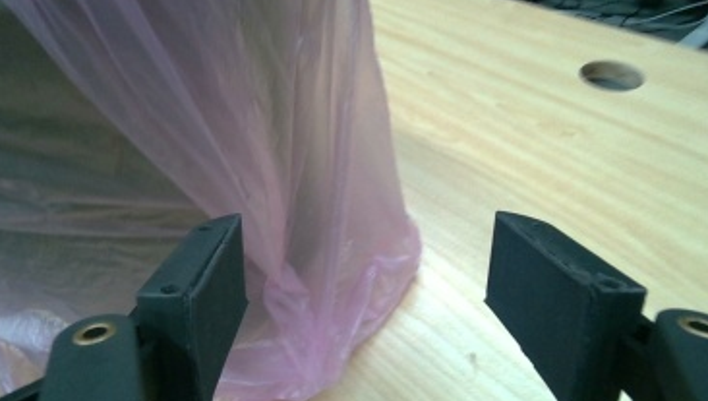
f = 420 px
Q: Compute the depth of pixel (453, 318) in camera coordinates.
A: 23.3 centimeters
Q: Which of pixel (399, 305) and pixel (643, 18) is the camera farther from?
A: pixel (643, 18)
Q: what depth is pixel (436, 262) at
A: 25.8 centimeters
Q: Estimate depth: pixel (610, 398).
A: 7.2 centimeters
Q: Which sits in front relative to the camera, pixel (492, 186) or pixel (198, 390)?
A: pixel (198, 390)
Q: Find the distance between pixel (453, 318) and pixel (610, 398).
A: 16.5 centimeters
